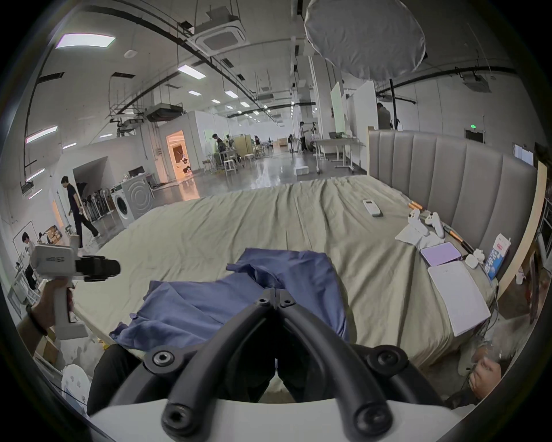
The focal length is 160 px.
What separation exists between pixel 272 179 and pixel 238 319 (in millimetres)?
3445

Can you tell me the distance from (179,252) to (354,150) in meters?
4.00

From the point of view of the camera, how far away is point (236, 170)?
16.956 feet

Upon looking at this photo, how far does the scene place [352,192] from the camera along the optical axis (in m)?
0.83

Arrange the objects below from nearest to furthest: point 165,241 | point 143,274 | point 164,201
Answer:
point 143,274 < point 165,241 < point 164,201

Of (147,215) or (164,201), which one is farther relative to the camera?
(164,201)

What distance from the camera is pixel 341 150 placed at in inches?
183.69

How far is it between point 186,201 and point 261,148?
6.05 meters

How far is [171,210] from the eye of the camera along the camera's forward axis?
1.07 meters

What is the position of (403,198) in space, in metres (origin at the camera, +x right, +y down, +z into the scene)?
(0.649, -0.116, 0.664)

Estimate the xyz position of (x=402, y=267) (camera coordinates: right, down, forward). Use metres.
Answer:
(0.332, 0.121, 0.337)

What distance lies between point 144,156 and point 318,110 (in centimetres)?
734.8

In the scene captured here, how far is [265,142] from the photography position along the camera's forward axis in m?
6.79

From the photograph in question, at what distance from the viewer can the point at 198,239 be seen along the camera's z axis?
0.63m

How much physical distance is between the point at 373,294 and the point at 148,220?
54.14 inches

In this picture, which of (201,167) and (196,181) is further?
(201,167)

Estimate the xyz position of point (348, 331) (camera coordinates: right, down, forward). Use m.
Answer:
(0.138, 0.209, 0.244)

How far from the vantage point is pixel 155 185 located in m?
5.93

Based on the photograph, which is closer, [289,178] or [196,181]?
[289,178]

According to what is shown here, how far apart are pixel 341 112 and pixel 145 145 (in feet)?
24.93

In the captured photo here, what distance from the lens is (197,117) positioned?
18.151ft

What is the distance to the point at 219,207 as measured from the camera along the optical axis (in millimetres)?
946

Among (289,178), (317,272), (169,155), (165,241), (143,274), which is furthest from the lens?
(169,155)
